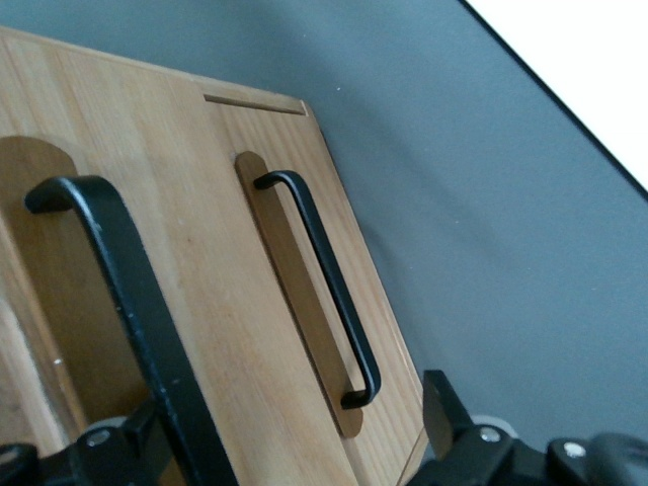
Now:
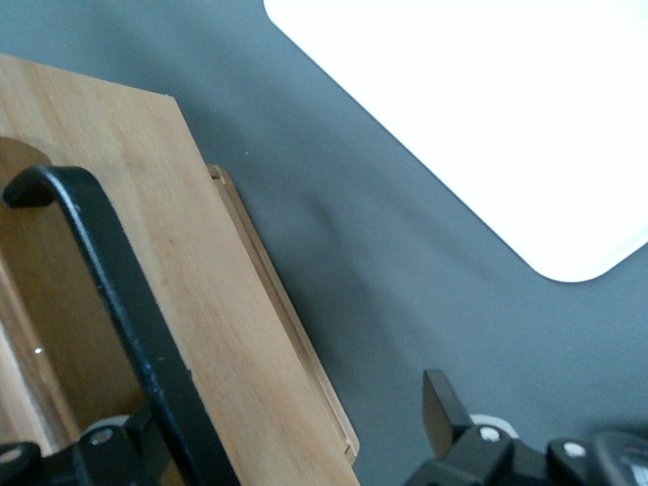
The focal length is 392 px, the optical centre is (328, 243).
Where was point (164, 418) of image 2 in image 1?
on the gripper
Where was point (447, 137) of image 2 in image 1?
[603, 78]
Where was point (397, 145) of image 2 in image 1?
[533, 86]
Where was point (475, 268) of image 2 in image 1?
[610, 238]
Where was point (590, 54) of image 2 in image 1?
out of view
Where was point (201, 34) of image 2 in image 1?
out of view
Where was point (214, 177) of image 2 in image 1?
[300, 114]
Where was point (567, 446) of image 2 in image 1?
on the gripper
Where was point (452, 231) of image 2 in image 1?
[587, 193]
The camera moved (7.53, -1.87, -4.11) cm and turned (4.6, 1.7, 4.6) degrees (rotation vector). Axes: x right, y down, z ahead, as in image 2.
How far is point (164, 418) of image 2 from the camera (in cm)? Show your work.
Same point in image 1: it moves with the camera, so can't triangulate
Depth ≈ 10.7 cm
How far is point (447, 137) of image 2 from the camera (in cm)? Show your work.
Same point in image 1: (603, 78)
Lens distortion: small
Without the rotation = (603, 78) rotated by (-4.6, -1.7, -4.6) degrees = (566, 97)
Parallax in x = 566 − 447 = 119 px
Pixels from centre = 566 − 328 = 238 px
Depth = (focal length × move right − pixels from centre × move ahead) ÷ parallax = (392 × 7.53 − 238 × (-4.11)) ÷ 119 = (2951.76 − (-978.18)) ÷ 119 = 3929.94 ÷ 119 = 33.0 cm
